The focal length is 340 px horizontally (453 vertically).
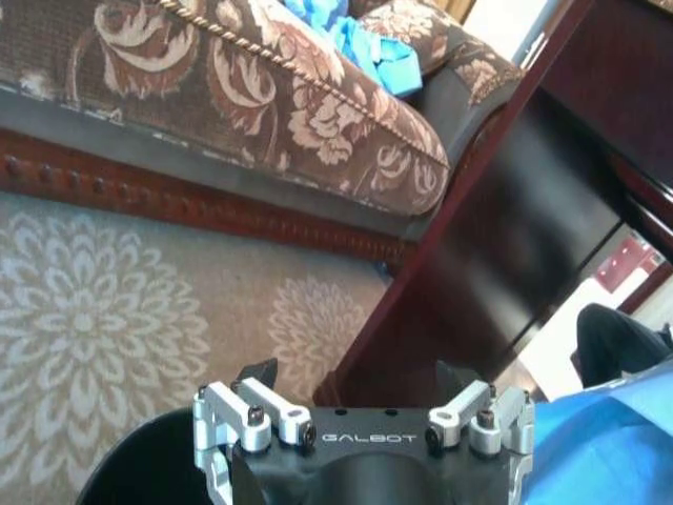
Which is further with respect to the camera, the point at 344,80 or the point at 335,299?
the point at 335,299

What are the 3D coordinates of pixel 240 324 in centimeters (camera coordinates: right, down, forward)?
(-24.2, 12.3, 81.7)

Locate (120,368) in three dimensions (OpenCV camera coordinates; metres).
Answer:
(-0.390, 0.149, 0.598)

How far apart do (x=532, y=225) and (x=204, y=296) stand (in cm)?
77.6

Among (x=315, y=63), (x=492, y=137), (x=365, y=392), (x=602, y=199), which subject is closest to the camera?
(x=492, y=137)

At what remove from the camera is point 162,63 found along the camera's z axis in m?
0.534

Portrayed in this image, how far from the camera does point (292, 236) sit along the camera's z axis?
3.161 ft

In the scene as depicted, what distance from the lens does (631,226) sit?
1246 millimetres

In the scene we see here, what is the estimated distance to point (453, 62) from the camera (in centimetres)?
119.0

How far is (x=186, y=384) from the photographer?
0.654m

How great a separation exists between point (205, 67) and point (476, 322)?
0.819 meters

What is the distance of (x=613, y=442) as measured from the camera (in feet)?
1.350

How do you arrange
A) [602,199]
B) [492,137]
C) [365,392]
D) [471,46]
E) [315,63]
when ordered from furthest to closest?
[471,46], [602,199], [365,392], [315,63], [492,137]

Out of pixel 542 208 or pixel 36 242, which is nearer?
pixel 36 242

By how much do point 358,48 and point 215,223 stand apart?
21.49 inches

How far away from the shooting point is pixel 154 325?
2.235 ft

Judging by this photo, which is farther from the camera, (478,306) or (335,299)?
(335,299)

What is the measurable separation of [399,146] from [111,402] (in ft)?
2.493

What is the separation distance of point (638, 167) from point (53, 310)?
3.012 ft

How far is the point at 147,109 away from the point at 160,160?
153 mm

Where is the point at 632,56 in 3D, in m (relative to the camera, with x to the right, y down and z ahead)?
(0.397, -0.204, 0.466)

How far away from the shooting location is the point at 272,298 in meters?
0.935

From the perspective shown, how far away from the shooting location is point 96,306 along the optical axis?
635 millimetres
